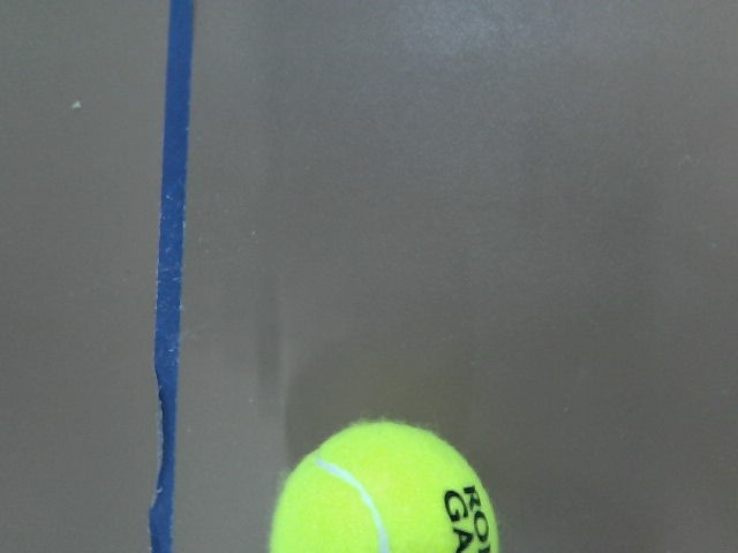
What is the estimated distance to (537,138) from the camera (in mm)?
192

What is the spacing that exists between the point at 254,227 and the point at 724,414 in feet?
0.605

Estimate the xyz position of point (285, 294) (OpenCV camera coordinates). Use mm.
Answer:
(-32, 8, 203)

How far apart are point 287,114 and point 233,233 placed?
0.050 m

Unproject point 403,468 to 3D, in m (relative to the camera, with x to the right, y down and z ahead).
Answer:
(0.010, 0.056, 0.153)

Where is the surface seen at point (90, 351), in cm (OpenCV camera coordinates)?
(-11.1, 3.1, 21.2)

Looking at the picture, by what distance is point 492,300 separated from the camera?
195 millimetres

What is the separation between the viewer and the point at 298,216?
201 mm

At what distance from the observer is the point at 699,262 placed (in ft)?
0.618

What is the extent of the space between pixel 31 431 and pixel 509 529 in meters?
0.192

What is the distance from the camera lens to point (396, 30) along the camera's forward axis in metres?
0.196

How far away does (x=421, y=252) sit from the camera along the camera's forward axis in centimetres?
19.7

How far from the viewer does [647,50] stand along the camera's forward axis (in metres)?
0.188

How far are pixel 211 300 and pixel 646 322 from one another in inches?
6.35

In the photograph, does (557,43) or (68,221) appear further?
(68,221)

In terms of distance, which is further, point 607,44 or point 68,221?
point 68,221

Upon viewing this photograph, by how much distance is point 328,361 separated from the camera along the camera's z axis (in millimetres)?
202

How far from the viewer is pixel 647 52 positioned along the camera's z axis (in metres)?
0.188

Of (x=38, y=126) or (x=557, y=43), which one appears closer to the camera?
(x=557, y=43)

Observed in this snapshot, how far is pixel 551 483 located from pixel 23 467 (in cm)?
20.9

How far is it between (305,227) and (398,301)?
0.147ft
